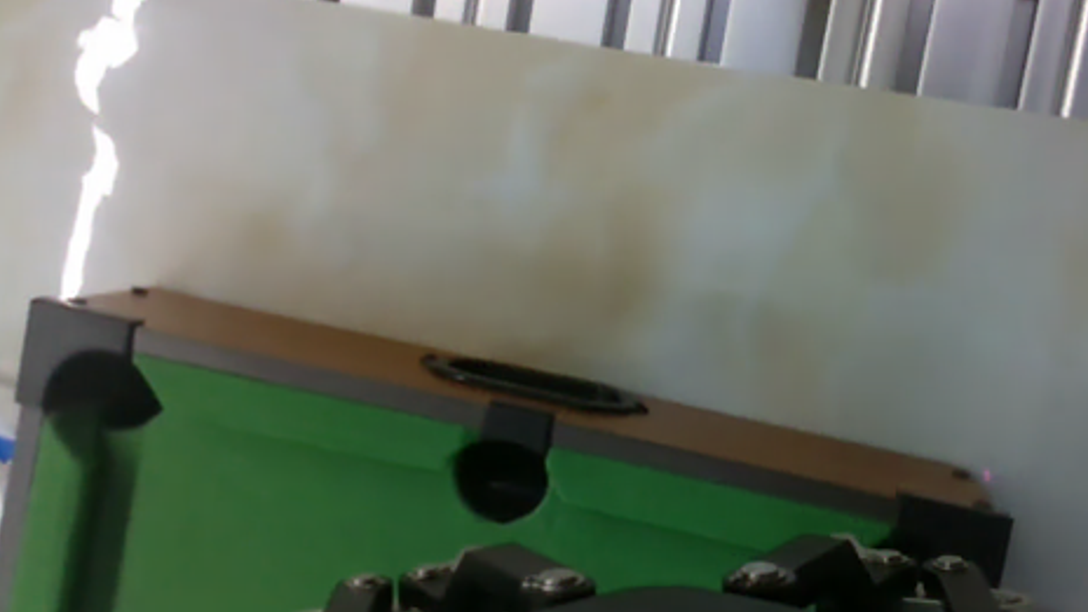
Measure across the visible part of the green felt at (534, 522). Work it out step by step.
True size: about 30.2 cm
Endpoints: (26, 522), (875, 522)
Apparent size = 875 - 26 = 849 px
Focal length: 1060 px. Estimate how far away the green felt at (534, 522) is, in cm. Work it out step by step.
Depth = focal length * true size / apparent size = 1060 * 30.2 / 849 = 37.7 cm
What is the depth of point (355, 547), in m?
0.39
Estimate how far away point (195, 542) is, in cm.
39.4
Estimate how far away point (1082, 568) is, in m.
0.42
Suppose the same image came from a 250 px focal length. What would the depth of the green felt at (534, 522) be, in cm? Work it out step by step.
Depth = focal length * true size / apparent size = 250 * 30.2 / 849 = 8.9 cm
